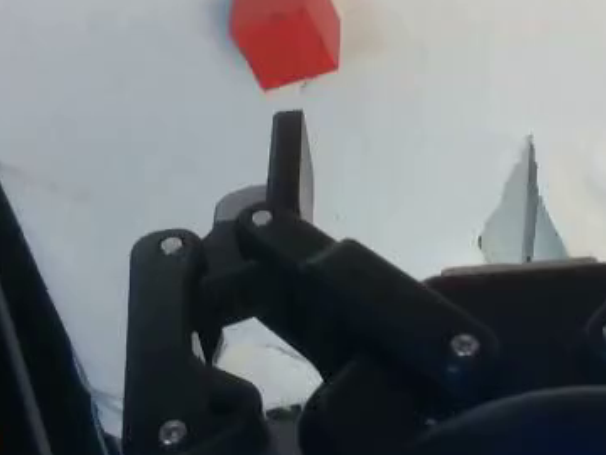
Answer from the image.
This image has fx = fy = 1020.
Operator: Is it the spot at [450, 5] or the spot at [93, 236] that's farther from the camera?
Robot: I'd go with the spot at [93, 236].
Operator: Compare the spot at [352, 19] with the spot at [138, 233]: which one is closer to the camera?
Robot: Closer: the spot at [352, 19]
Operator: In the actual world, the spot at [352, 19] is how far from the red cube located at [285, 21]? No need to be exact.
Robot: Roughly 3 inches in a straight line.
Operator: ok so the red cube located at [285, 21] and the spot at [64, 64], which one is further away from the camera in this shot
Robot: the spot at [64, 64]
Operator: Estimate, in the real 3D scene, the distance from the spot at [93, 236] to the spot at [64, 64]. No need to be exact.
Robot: Looks like 6 inches.
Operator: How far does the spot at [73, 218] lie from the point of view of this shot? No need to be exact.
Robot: About 31 inches from the camera.
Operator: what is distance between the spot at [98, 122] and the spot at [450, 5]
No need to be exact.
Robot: That's roughly 10 inches.
